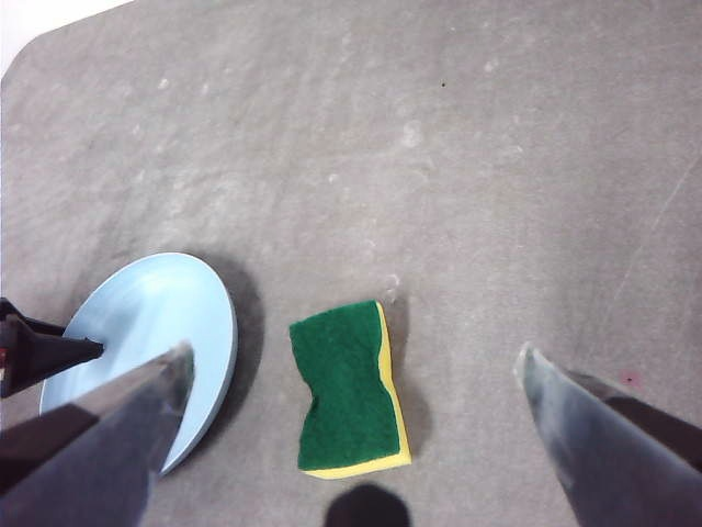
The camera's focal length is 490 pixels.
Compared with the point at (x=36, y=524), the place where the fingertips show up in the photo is higher.
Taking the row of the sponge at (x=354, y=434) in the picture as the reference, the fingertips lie above it.
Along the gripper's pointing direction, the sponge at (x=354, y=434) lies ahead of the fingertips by 121 millimetres.
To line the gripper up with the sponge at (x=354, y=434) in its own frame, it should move 3 millimetres left and 129 millimetres down.
